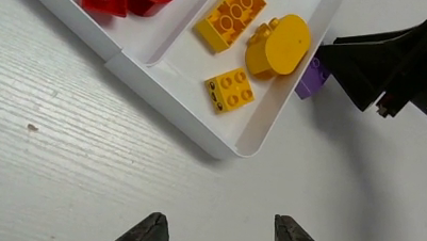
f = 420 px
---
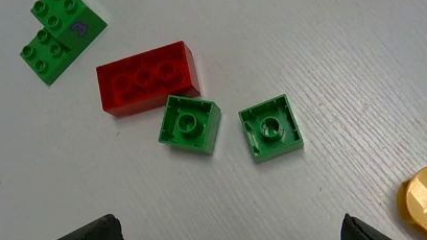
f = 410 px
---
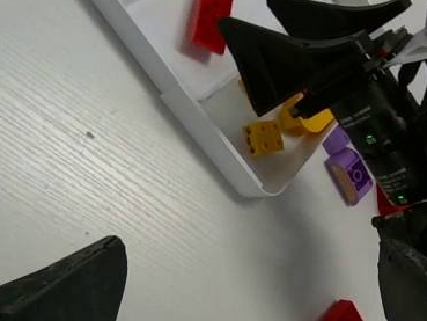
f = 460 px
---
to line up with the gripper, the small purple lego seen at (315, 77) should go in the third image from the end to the left.
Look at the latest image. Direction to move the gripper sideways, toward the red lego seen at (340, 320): right.
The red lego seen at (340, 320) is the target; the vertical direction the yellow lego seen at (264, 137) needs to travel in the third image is down.
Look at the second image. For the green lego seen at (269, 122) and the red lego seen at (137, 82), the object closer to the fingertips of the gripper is the green lego.
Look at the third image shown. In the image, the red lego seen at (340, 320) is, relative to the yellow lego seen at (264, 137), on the right.
